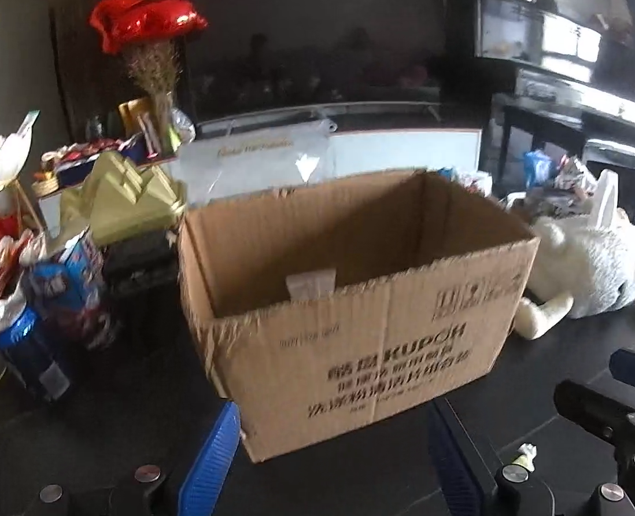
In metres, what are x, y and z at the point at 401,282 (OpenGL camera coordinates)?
(0.044, -0.012, -0.184)

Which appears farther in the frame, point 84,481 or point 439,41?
point 439,41

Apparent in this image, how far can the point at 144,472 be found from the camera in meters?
0.07

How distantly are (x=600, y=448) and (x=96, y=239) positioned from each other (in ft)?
1.99

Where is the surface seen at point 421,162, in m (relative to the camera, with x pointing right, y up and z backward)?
(0.439, 0.420, -1.444)

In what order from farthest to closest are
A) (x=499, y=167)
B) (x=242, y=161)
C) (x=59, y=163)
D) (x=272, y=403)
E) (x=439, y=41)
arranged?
1. (x=499, y=167)
2. (x=439, y=41)
3. (x=59, y=163)
4. (x=242, y=161)
5. (x=272, y=403)

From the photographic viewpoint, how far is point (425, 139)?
138.7cm

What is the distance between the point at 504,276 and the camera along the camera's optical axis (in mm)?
216

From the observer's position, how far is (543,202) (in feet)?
1.60

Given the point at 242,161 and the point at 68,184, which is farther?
the point at 68,184

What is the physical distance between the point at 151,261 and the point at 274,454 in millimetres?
249

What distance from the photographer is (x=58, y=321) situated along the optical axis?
12.48 inches

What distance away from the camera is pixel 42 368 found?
27.0 centimetres

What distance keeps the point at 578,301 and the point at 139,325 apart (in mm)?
512

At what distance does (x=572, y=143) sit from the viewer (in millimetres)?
1316

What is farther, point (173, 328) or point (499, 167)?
point (499, 167)

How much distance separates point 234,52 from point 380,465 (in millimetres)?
1604

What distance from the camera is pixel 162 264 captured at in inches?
14.75

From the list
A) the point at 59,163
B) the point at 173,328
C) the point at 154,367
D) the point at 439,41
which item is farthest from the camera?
the point at 439,41

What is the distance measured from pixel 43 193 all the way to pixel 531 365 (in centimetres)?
168.3

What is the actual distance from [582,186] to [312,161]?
450 mm

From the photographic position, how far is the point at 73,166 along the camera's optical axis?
3.880ft

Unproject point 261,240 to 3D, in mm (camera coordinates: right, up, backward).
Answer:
(-49, 15, -308)
